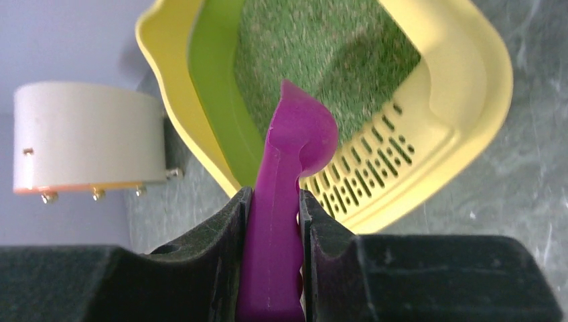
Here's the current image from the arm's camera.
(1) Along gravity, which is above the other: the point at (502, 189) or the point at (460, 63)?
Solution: the point at (460, 63)
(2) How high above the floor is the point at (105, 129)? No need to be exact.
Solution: 6 in
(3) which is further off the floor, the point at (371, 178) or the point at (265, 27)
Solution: the point at (371, 178)
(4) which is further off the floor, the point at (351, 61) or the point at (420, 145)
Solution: the point at (420, 145)
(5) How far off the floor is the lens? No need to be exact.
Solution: 12 in
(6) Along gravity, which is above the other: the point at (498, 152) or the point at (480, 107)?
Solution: the point at (480, 107)
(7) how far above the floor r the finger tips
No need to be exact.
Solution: 8 in
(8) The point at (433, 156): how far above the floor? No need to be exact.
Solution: 4 in
